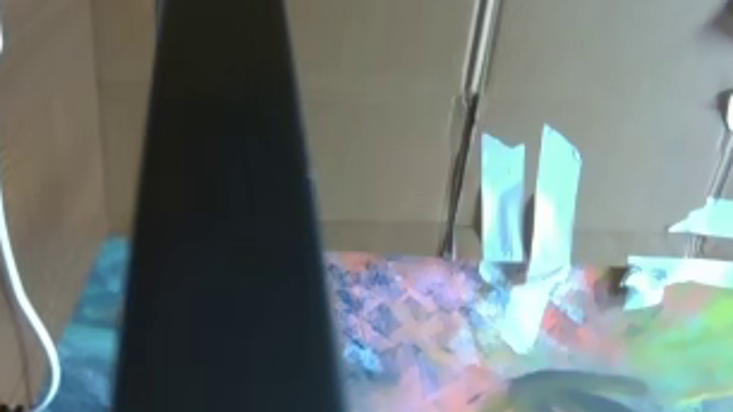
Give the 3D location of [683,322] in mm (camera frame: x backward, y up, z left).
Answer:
(-1149, -162, -426)

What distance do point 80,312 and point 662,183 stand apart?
0.758 meters

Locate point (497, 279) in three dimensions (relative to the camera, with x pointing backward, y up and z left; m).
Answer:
(-1.090, -0.100, -0.169)

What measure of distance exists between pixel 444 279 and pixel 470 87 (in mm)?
270

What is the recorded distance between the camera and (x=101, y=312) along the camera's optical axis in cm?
103.7

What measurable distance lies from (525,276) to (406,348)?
194mm

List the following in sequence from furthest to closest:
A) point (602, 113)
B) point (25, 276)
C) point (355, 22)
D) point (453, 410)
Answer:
point (453, 410) → point (602, 113) → point (355, 22) → point (25, 276)

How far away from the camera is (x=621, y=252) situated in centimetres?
108.4

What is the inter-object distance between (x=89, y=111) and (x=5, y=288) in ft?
1.019

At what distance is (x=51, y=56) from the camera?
70.2cm

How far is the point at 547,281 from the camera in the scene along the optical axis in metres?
1.098

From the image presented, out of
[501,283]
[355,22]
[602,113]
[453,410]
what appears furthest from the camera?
[453,410]

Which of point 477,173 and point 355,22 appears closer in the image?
point 355,22

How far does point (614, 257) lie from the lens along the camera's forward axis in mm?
1088

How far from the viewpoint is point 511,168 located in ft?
3.313

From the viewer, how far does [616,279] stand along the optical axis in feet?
3.624

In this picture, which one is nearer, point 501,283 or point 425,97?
point 425,97

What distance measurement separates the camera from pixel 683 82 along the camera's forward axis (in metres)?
0.978

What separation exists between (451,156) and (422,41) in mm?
150

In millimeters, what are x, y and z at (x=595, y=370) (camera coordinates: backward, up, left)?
(-1181, -239, -322)

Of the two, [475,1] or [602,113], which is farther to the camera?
[602,113]

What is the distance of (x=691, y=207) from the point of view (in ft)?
3.474

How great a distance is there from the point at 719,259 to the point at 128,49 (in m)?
0.799
